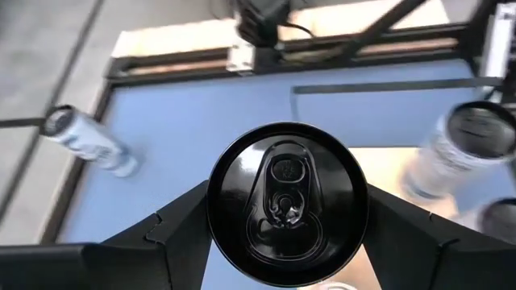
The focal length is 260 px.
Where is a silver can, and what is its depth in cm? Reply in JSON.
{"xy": [68, 127], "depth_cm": 35.9}
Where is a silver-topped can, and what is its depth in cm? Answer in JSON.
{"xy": [470, 145], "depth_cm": 21.2}
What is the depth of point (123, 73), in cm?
59.5
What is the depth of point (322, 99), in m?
0.493
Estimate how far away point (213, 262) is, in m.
0.396
